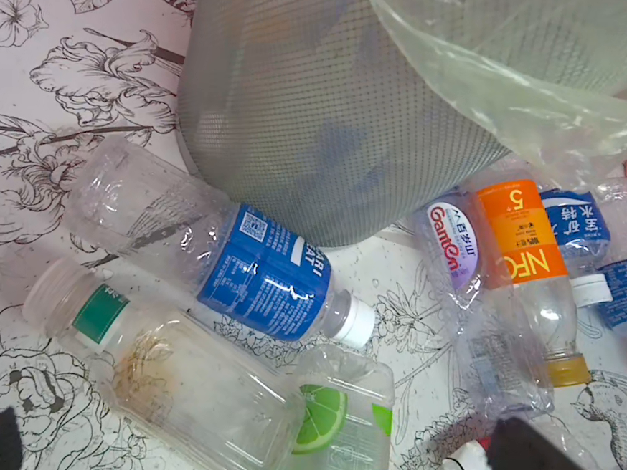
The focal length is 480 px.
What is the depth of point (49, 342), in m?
0.295
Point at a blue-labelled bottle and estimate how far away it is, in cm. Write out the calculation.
Location: (142, 210)
Opposite edges: (77, 174), (371, 333)
Size in pixels = sqrt((371 - 77)**2 + (333 - 174)**2) = 334 px
Actual size ~ 22.9 cm
Distance = focal length * actual size / size in pixels = 480 * 22.9 / 334 = 32.9 cm
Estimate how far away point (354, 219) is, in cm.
33.0
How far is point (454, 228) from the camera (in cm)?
37.8
